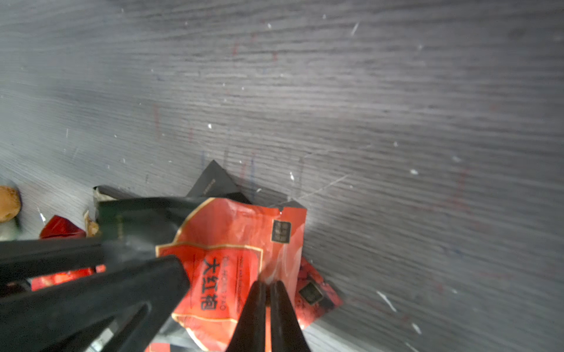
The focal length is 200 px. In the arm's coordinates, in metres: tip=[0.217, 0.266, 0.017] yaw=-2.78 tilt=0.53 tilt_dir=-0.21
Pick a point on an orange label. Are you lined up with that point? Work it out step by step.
Orange label: at (222, 269)
Where the gripper would land: (275, 289)
Error right in the image: about -0.023 m
Error up in the image: about 0.010 m
Image right, in the arm's axes = (cos(yaw), sin(yaw)) = (cos(-2.78), sin(-2.78)) = (-0.935, -0.354)
Image up, in the arm's axes = (-sin(yaw), cos(yaw)) = (0.354, -0.935)
Move = error right * image right + error up * image up = -0.023 * (-0.935, -0.354) + 0.010 * (0.354, -0.935) = (0.025, -0.001) m
Target = tip + move = (0.217, 0.266) + (0.025, -0.001) = (0.242, 0.265) m
Length of the move = sqrt(0.025^2 + (-0.001)^2) = 0.025 m
Lined up (within 0.02 m)? 0.025 >= 0.02, so no
